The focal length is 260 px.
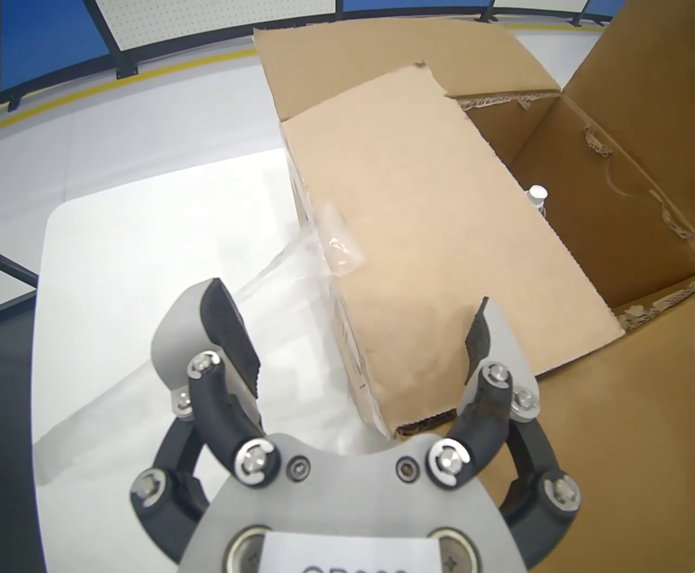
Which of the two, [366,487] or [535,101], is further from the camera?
[535,101]

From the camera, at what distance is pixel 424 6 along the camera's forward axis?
1.840 meters

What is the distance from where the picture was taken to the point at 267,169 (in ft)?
1.291

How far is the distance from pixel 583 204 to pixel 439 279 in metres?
0.256

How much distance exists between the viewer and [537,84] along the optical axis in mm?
255

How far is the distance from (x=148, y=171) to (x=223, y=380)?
5.221 feet

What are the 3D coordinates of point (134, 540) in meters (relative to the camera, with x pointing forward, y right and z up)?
(0.207, -0.195, -0.227)

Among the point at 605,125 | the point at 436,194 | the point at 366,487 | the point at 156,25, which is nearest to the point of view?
the point at 366,487

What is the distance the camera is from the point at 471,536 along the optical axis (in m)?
0.048

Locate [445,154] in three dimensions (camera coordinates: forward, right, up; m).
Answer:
(0.185, 0.068, 0.097)

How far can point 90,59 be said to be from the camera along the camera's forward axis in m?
1.404

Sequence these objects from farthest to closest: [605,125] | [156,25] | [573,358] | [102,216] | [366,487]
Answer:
[156,25] → [102,216] → [605,125] → [573,358] → [366,487]

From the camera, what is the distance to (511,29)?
6.746 feet

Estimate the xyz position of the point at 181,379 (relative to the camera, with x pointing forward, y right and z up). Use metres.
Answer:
(0.080, -0.054, -0.029)

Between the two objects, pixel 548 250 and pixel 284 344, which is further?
pixel 284 344

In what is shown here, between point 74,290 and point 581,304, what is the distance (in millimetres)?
500

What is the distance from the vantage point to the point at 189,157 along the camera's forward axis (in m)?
1.257

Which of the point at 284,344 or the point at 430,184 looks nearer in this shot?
the point at 430,184

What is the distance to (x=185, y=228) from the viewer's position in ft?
1.129

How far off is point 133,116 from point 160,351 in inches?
78.13

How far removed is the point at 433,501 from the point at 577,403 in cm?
12.2

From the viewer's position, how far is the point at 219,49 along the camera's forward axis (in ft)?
5.337

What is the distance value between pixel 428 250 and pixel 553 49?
3254 millimetres
